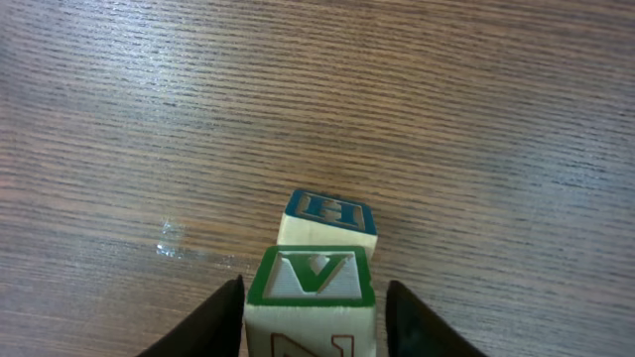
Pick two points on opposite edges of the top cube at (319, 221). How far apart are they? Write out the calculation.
Real size ≈ 2.9 cm
Edge pixels: (283, 216), (376, 230)
Apparent size = √((376 - 283)² + (230 - 216)²) = 94 px
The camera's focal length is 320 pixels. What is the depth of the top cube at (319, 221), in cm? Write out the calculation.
Depth = focal length · real size / apparent size = 320 · 2.9 / 94 = 9.9 cm
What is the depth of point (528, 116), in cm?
11.5
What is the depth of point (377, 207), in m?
0.126
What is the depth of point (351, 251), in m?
0.091
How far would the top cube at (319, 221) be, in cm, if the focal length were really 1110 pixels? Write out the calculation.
Depth = focal length · real size / apparent size = 1110 · 2.9 / 94 = 34.2 cm
